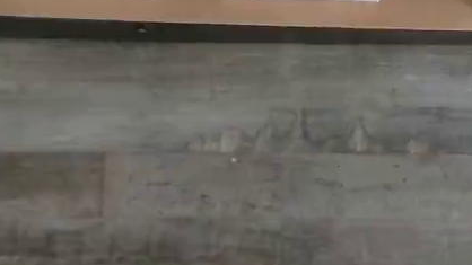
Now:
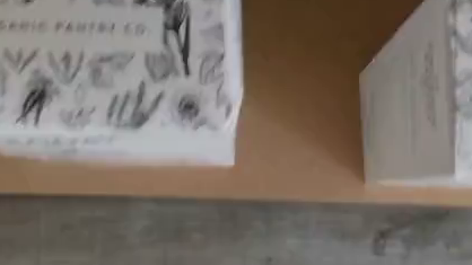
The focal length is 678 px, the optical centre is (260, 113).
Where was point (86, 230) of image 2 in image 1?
[249, 67]
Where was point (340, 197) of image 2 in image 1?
[462, 26]
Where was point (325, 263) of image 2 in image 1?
[438, 93]
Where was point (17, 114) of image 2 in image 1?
out of view
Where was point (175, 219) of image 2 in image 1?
[318, 59]
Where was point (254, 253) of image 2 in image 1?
[381, 85]
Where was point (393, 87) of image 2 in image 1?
out of view
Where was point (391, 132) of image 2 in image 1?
out of view
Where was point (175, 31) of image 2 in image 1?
out of view
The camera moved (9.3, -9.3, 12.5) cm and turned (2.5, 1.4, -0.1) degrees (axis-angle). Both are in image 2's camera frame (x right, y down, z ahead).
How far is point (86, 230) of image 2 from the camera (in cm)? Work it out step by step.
Same point in image 1: (249, 67)
Lens distortion: small
Without the rotation = (249, 67) rotated by (-2.5, -1.4, 0.1) degrees = (233, 97)
Shift in x = 233 - 86 = 147 px
Pixels from centre = 233 - 260 = -27 px
Depth = (focal length * move right - pixels from centre * move ahead) / shift = (678 * 9.3 - (-27) * 12.5) / 147 = (6305.4 - (-337.5)) / 147 = 6642.9 / 147 = 45.2 cm
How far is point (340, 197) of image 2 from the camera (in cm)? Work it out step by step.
Same point in image 1: (462, 26)
Lens distortion: small
Without the rotation = (462, 26) rotated by (-2.5, -1.4, 0.1) degrees = (443, 57)
Shift in y = 57 - 197 = -140 px
Pixels from centre = 57 - 113 = -56 px
Depth = (focal length * move down - pixels from centre * move ahead) / shift = (678 * (-9.3) - (-56) * 12.5) / (-140) = (-6305.4 - (-700)) / (-140) = -5605.4 / (-140) = 40.0 cm
